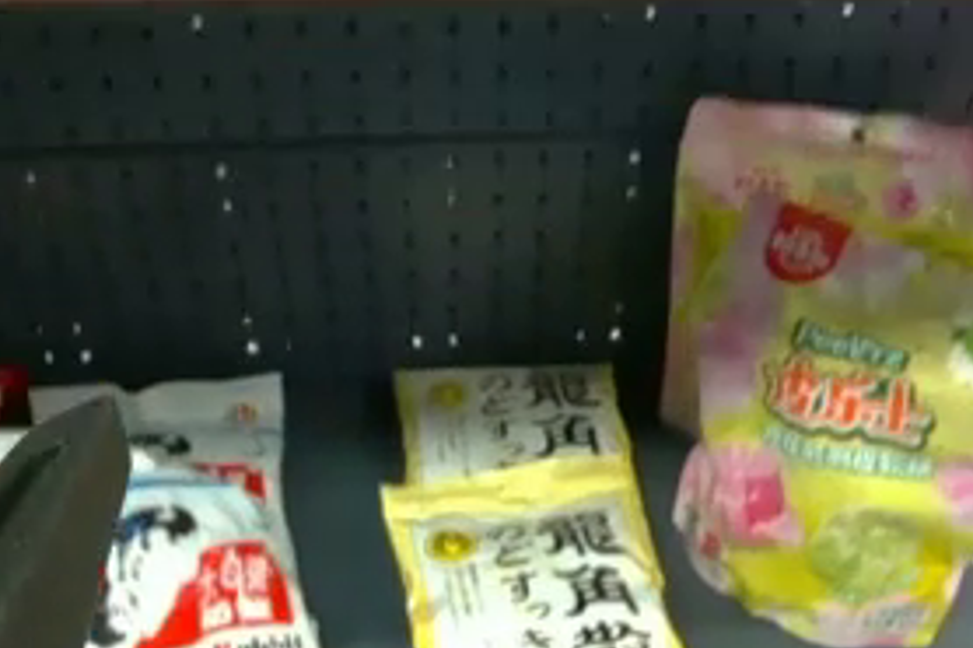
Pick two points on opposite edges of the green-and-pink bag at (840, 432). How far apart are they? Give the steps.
Real size ≈ 18.1 cm
Endpoints: (745, 603), (938, 258)
Size in the image = sqrt((938 - 745)^2 + (603 - 258)^2) = 395 px
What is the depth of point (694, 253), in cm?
57.4
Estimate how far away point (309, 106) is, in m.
0.552
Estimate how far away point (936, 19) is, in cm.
54.2
